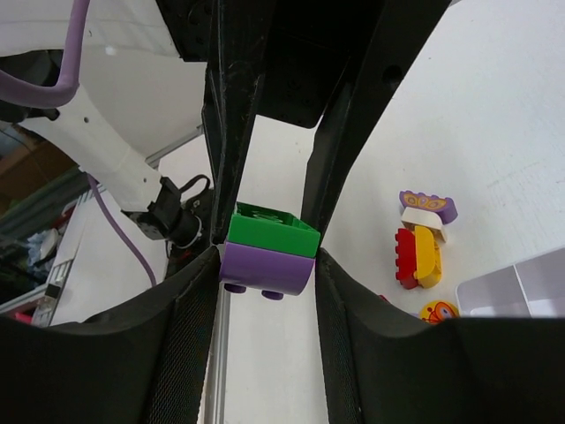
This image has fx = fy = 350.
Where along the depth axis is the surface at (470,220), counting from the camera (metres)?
0.392 metres.

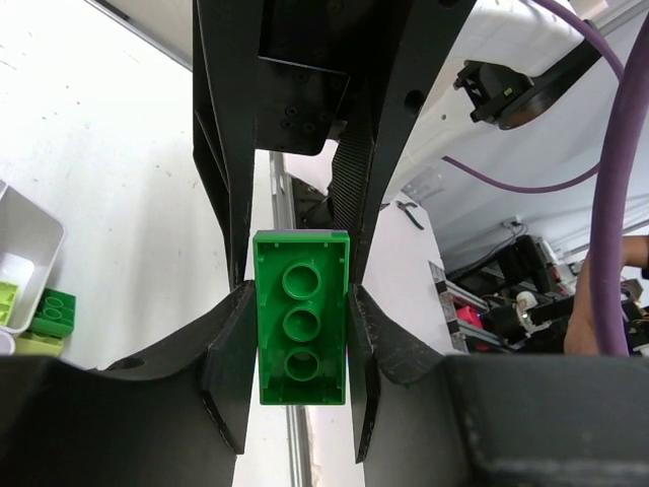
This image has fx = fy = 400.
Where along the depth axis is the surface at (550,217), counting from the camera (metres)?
2.593 metres.

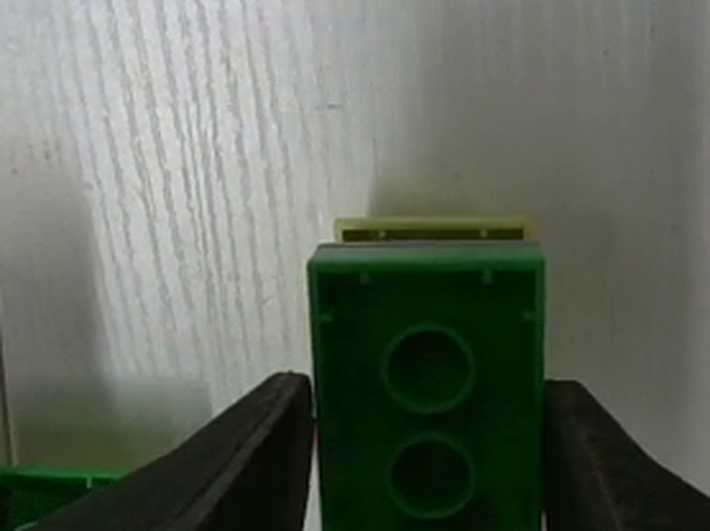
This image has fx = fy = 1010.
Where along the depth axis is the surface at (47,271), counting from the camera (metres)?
0.193 metres.

